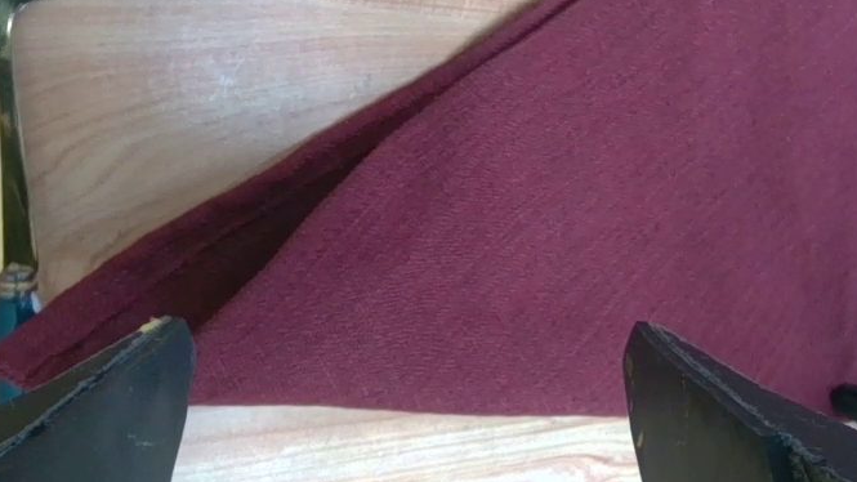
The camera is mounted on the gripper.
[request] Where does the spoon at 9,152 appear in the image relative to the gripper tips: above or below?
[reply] Above.
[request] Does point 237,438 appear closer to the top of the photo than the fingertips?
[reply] No.
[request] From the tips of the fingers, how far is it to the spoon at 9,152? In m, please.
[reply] Roughly 0.088 m.
